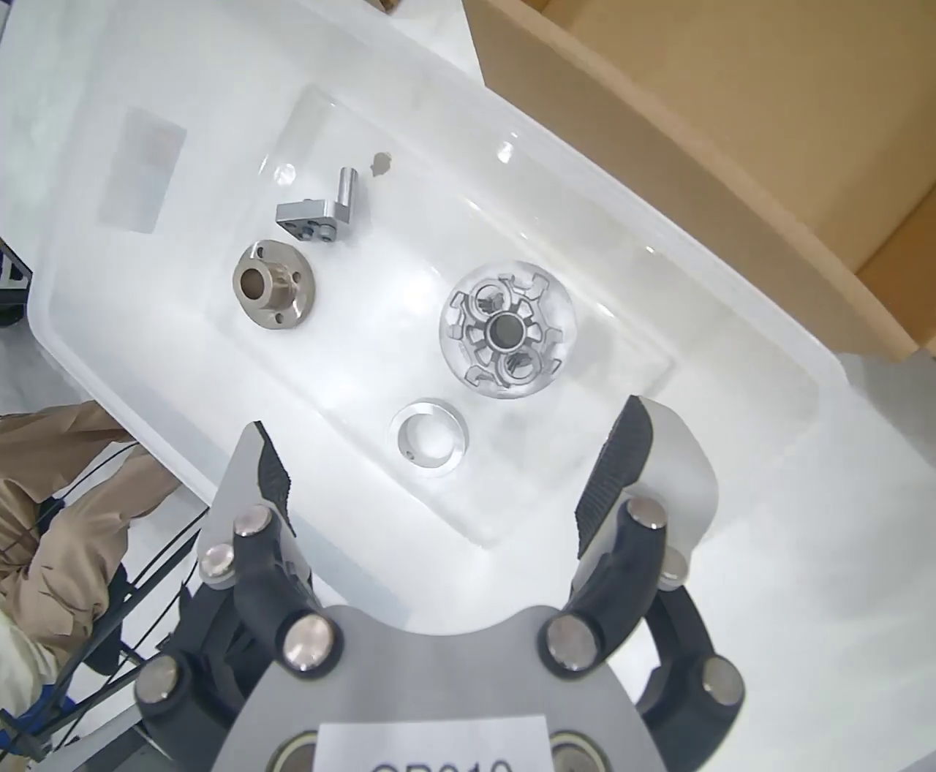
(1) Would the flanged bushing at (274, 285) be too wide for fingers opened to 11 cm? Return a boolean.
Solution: false
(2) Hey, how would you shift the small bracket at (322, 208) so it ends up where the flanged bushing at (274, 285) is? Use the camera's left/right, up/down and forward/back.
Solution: left 3.7 cm, down 3.6 cm, forward 2.4 cm
